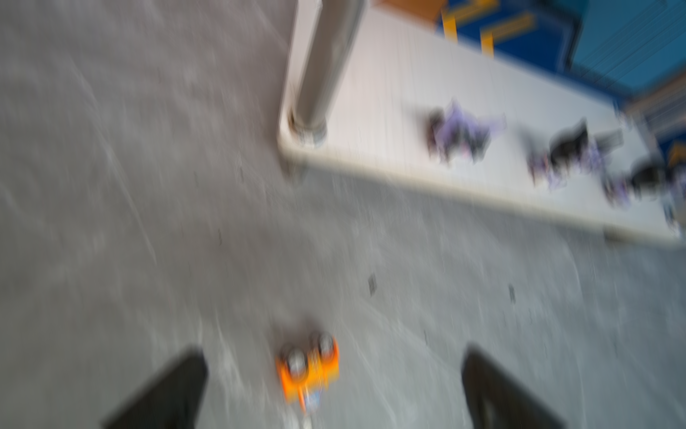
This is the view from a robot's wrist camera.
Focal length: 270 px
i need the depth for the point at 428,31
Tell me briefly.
Approximately 31 cm.
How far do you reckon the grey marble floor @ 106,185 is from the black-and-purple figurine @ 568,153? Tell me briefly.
About 39 cm, straight-line.
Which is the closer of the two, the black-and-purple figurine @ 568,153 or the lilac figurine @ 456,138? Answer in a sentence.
The nearer one is the lilac figurine.
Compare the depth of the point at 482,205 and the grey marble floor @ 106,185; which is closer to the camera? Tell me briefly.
The grey marble floor @ 106,185, it seems.
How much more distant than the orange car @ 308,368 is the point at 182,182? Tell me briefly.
Around 4 cm deeper.
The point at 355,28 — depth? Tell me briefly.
Estimated at 13 cm.
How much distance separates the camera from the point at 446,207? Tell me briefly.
31 cm, roughly.
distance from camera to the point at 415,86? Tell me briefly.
27 cm from the camera.
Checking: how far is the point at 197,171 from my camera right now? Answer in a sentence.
It's roughly 23 cm from the lens.
